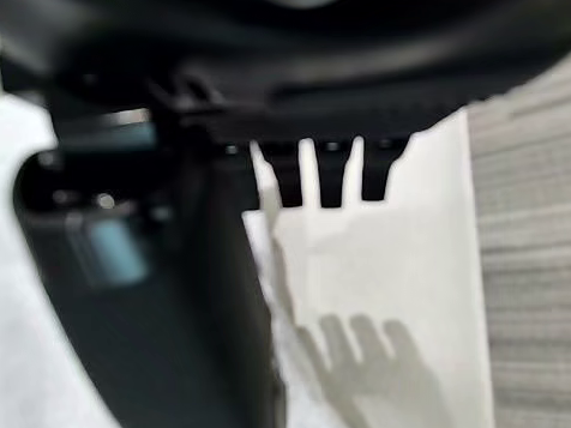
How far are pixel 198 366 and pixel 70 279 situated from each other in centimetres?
2.5

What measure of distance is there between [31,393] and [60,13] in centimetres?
15.9

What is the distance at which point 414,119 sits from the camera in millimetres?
73

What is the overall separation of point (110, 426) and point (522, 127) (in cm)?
100.5

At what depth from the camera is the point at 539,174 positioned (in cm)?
76.8

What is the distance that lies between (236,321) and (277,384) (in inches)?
1.16

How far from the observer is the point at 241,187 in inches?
4.34

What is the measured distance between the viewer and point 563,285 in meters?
0.657

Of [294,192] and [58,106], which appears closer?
[58,106]

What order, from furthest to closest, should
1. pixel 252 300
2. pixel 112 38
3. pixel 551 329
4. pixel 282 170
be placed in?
pixel 551 329
pixel 282 170
pixel 252 300
pixel 112 38

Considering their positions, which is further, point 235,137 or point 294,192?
point 294,192

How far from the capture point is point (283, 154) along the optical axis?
0.378 ft

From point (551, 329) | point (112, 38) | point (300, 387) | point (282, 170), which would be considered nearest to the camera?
point (112, 38)

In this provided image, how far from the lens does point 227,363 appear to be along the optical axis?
6.6 centimetres

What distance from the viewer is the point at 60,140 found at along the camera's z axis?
0.178 ft

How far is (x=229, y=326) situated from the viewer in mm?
67

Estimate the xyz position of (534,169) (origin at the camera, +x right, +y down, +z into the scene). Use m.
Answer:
(0.568, -0.102, 0.779)

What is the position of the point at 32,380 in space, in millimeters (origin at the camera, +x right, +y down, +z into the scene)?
(-101, 67, 155)

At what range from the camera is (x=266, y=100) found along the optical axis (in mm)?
61

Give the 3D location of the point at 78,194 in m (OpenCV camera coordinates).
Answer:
(-0.028, -0.003, 0.053)

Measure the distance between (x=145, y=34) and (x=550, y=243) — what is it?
86.6 cm

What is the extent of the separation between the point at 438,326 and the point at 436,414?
54 mm

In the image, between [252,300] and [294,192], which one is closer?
[252,300]
